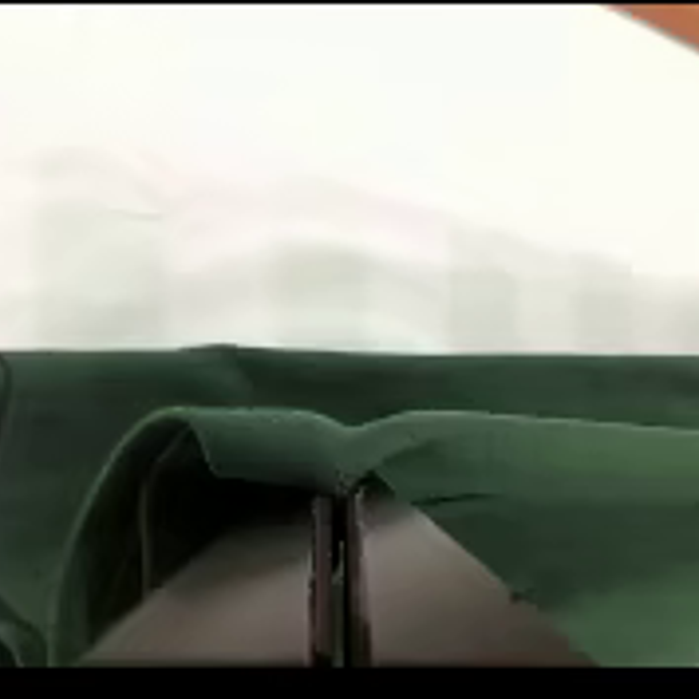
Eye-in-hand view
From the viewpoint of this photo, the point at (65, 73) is 0.259 m away.
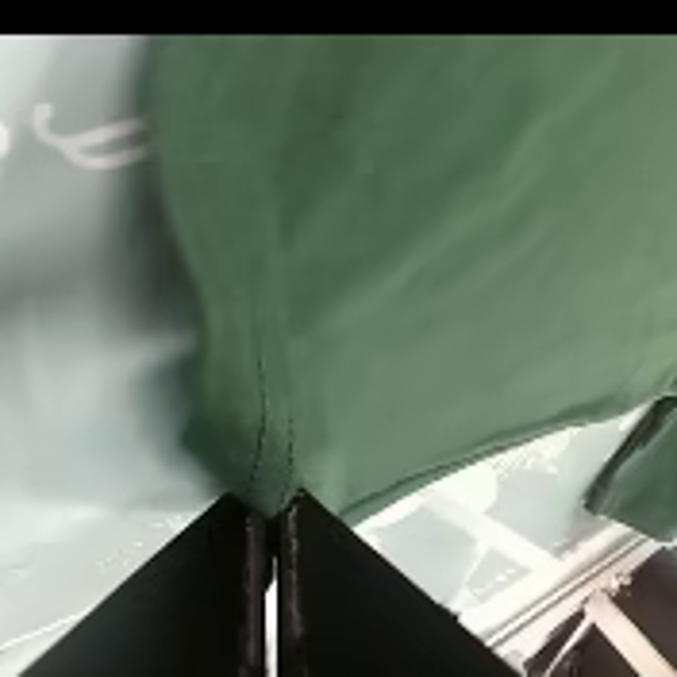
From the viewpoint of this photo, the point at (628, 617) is 0.721 m away.
